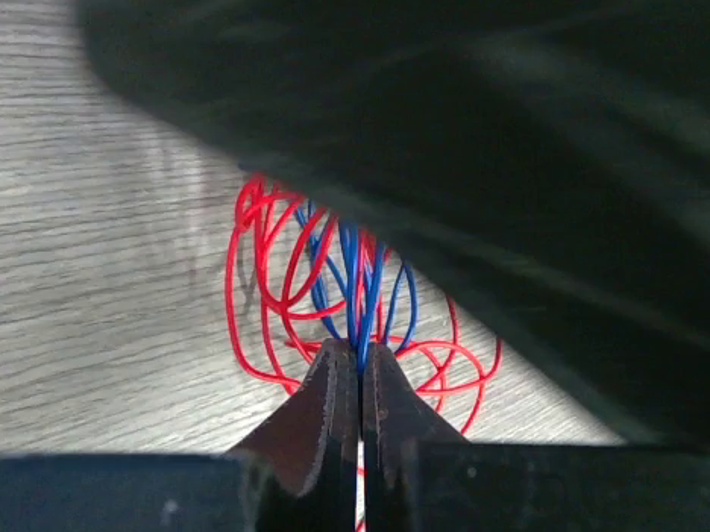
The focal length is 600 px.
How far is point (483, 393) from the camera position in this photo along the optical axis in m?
0.256

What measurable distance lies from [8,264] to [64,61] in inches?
1.95

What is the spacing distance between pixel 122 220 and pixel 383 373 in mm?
82

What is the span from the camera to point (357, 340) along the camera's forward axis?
0.462 ft

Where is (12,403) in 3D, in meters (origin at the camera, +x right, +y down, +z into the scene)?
(-0.083, 0.034, 0.145)

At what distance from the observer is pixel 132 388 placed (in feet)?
0.534

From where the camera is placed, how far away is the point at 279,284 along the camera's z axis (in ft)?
0.613

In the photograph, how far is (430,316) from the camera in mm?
229

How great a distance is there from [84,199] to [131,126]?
0.022m

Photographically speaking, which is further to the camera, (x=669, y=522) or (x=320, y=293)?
(x=320, y=293)

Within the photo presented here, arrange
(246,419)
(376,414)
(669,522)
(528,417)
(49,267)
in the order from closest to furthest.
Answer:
(669,522) → (376,414) → (49,267) → (246,419) → (528,417)

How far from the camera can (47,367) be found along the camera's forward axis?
0.489 ft

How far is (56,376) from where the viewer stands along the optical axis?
0.494 feet

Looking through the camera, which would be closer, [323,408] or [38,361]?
[323,408]

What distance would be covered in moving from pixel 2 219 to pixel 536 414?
23.8 centimetres

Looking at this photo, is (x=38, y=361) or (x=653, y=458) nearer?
(x=653, y=458)

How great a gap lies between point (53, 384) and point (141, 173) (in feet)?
0.190

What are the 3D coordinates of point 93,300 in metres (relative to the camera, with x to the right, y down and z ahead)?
(-0.067, 0.009, 0.153)

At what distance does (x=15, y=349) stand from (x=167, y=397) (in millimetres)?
42

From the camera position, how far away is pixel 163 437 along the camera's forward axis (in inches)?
6.69

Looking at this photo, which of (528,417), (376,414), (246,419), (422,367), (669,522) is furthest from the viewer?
(528,417)

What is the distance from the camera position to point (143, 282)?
0.160 meters

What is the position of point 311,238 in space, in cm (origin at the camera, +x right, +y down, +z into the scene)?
(-1.4, -0.9, 19.1)
